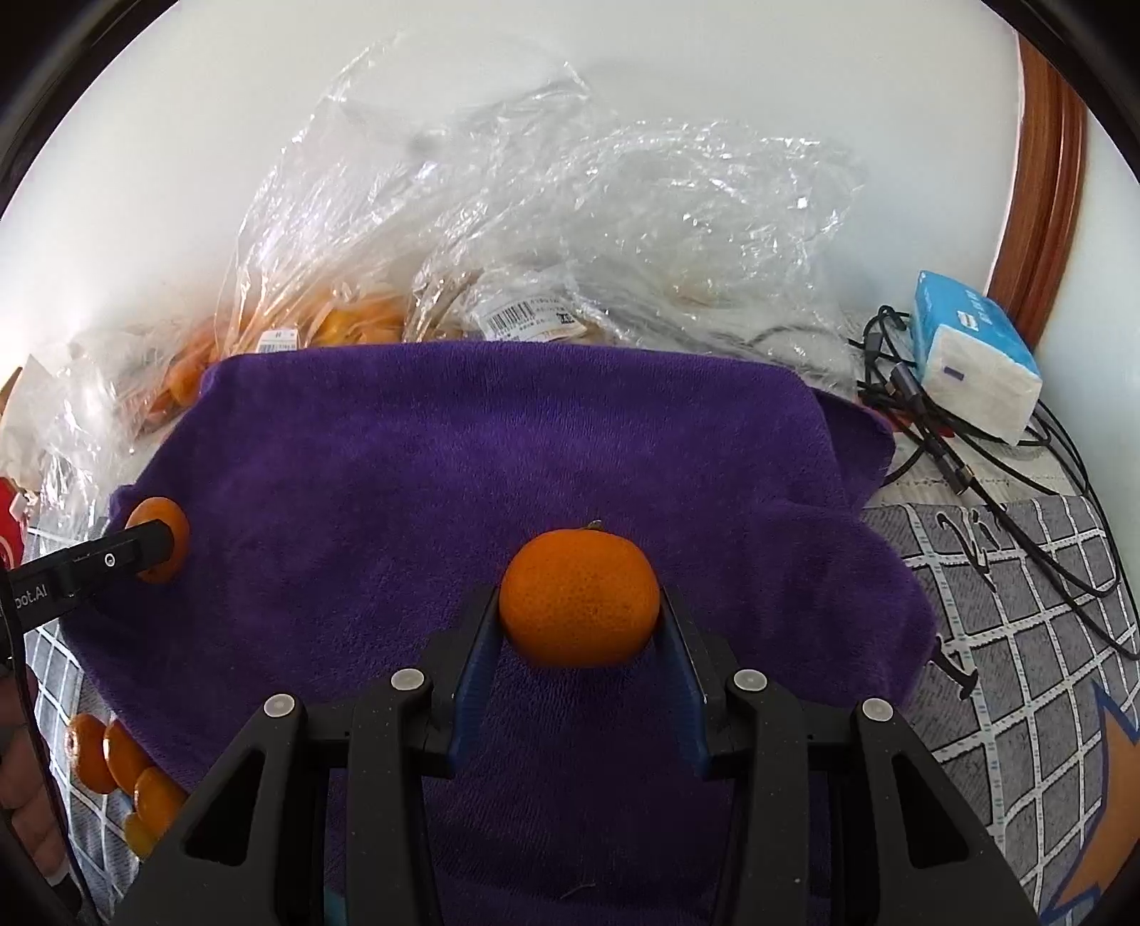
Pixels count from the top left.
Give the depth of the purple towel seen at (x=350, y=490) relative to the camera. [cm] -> 18.0 centimetres
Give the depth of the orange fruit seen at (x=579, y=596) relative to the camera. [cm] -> 9.8 centimetres
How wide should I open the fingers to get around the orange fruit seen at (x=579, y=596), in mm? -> 39 millimetres
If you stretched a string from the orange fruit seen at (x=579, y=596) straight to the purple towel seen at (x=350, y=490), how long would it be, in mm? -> 134 millimetres
